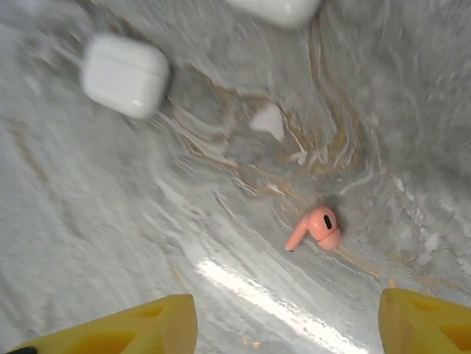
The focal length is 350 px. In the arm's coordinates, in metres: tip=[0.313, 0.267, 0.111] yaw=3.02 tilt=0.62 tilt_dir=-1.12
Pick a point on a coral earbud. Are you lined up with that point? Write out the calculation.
Coral earbud: pixel (320, 222)
Spot straight below the gripper: (351, 252)
Offset right in the image ≈ -0.012 m
Offset up in the image ≈ 0.016 m
Image right, in the arm's axes = (cos(yaw), sin(yaw)) = (cos(3.02), sin(3.02)) = (-0.993, 0.121)
Image up, in the arm's axes = (-sin(yaw), cos(yaw)) = (-0.121, -0.993)
Move = offset right × image right + offset up × image up = -0.012 × (-0.993, 0.121) + 0.016 × (-0.121, -0.993) = (0.010, -0.017) m
Target = tip + move = (0.313, 0.267) + (0.010, -0.017) = (0.323, 0.250) m
Distance to move = √(0.010² + (-0.017)²) = 0.01972 m
Lined up (within 0.02 m)? 0.01972 < 0.02, so yes
